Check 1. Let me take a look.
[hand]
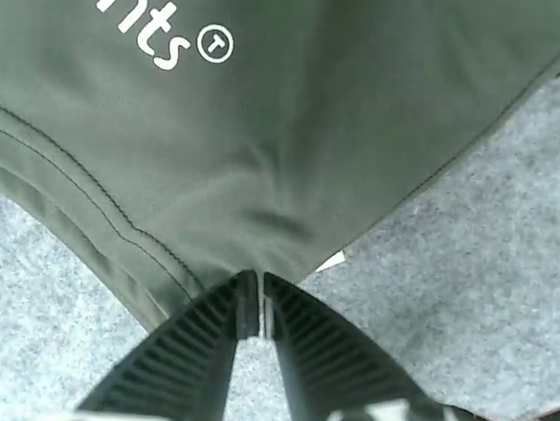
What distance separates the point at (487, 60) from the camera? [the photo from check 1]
I'd estimate 154 millimetres.
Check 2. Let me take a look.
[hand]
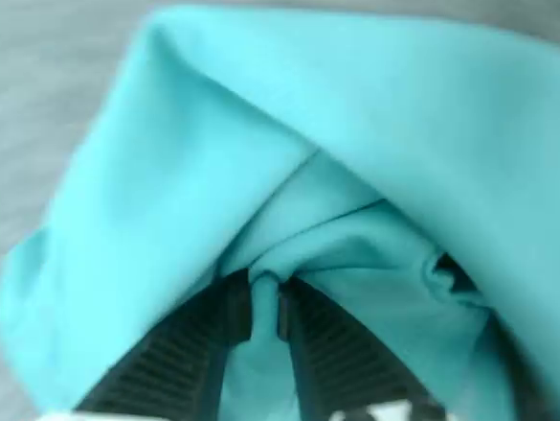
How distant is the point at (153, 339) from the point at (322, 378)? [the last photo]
Best guess: 39 millimetres.
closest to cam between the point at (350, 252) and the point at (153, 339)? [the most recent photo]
Going with the point at (153, 339).
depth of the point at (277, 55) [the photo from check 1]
The camera is 152 millimetres from the point at (277, 55).
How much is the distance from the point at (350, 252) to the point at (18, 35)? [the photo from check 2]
My estimate is 126 millimetres.
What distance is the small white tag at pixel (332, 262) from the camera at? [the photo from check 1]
The depth is 183 millimetres.
